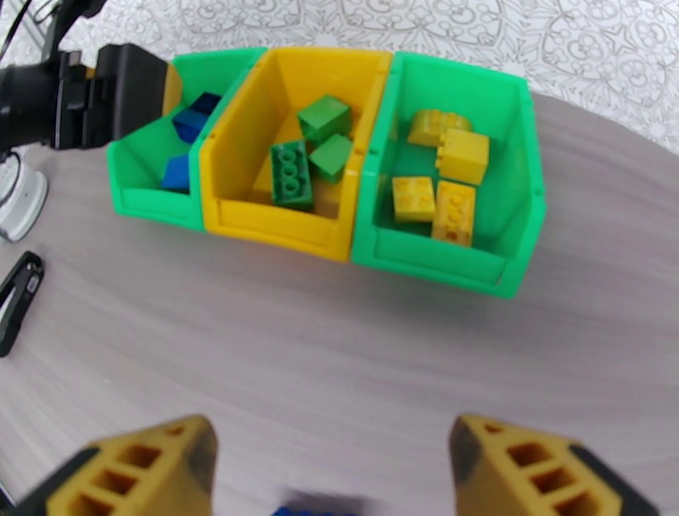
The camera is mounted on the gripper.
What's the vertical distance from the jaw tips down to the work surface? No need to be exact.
I'd estimate 16 centimetres.
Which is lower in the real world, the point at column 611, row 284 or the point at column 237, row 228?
It's the point at column 611, row 284.
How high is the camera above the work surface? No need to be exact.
The camera is at 26 centimetres.
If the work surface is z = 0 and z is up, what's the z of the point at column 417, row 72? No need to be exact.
Its height is 7 centimetres.
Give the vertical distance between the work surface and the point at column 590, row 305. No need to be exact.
Its height is 0 centimetres.
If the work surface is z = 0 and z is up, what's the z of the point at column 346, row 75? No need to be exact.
It's 5 centimetres up.
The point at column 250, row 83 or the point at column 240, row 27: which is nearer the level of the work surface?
The point at column 240, row 27 is lower.
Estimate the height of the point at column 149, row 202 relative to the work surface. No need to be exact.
Its height is 4 centimetres.
